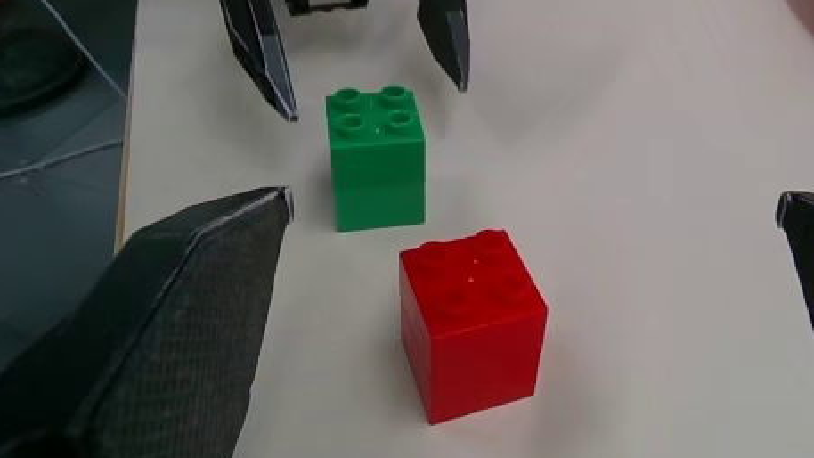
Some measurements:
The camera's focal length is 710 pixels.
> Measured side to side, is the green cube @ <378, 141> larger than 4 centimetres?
nope
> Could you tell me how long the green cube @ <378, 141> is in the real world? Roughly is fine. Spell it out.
five centimetres
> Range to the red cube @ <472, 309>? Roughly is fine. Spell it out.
eighteen centimetres
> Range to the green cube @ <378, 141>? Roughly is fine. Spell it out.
twenty-three centimetres
